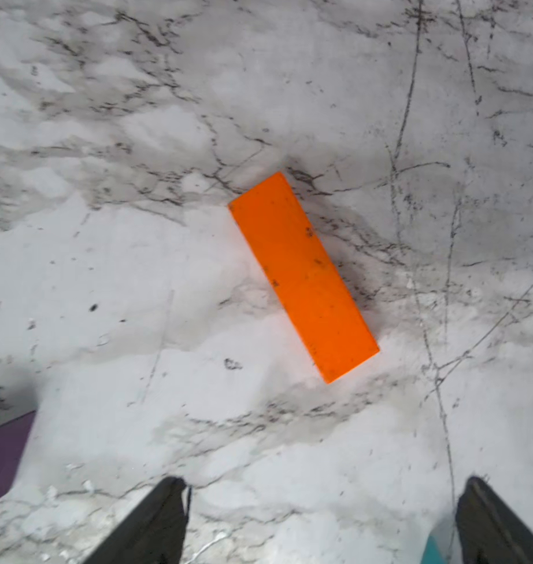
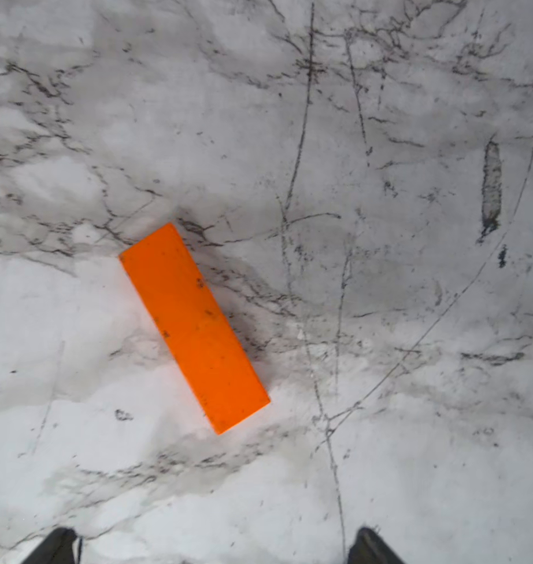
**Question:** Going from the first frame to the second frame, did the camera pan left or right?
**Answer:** right

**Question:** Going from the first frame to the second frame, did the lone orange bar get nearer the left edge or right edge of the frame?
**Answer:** left edge

